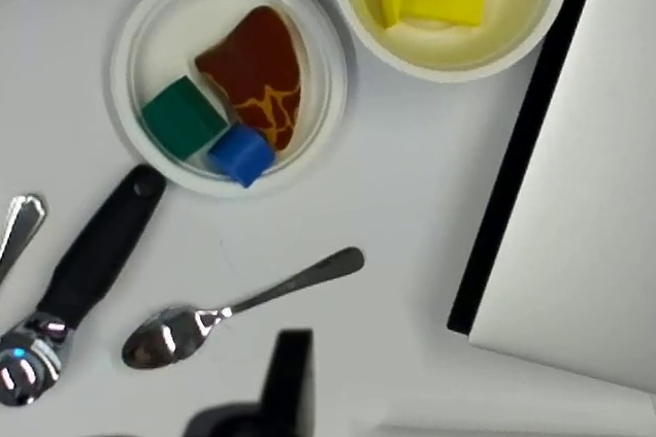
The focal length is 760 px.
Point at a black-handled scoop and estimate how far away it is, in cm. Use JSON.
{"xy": [31, 350], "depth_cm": 49.3}
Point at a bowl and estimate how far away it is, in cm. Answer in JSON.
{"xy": [438, 52], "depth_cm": 50.2}
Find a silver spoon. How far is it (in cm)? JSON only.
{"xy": [168, 338], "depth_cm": 52.4}
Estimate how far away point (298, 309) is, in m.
0.55
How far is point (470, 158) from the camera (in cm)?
54.9
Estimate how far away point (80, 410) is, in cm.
53.5
